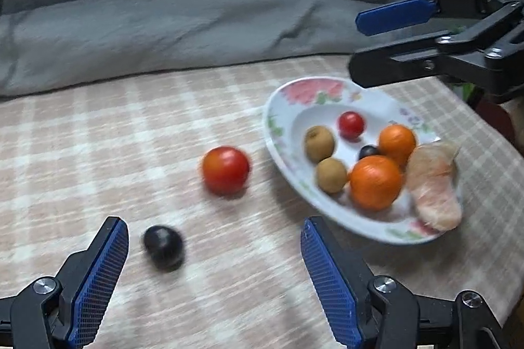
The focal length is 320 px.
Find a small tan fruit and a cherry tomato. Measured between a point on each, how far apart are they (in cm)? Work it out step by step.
Small tan fruit: at (331, 174), depth ~ 20.6 cm
Cherry tomato: at (225, 166), depth ~ 20.1 cm
Difference across the image ~ 7.3 cm
Depth difference = 20.6 - 20.1 = 0.5 cm
Straight-line distance = sqrt(difference across the image**2 + depth difference**2) = sqrt(7.3**2 + 0.5**2) = 7.3 cm
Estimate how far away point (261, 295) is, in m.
0.162
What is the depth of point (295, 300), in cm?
16.0
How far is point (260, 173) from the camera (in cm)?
23.4
